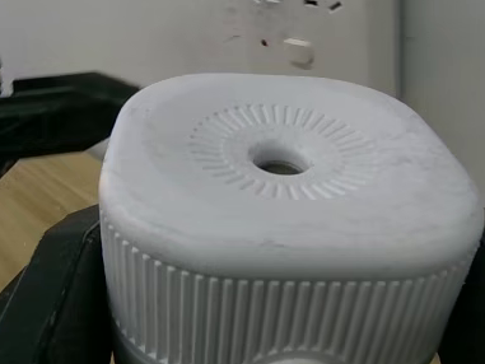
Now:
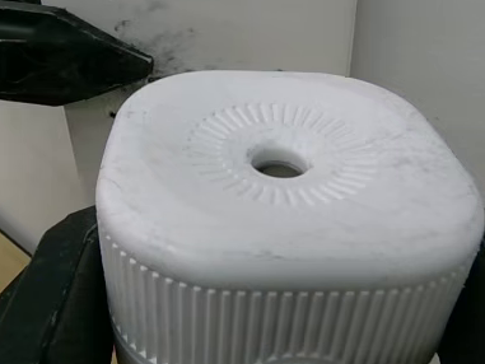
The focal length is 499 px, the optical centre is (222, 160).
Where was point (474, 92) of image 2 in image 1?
out of view
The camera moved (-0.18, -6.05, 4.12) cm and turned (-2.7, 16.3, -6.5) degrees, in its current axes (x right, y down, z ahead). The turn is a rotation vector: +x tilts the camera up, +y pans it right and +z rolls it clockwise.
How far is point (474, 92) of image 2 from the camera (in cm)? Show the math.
In image 1: out of view, so can't triangulate
Depth ≈ 16.2 cm
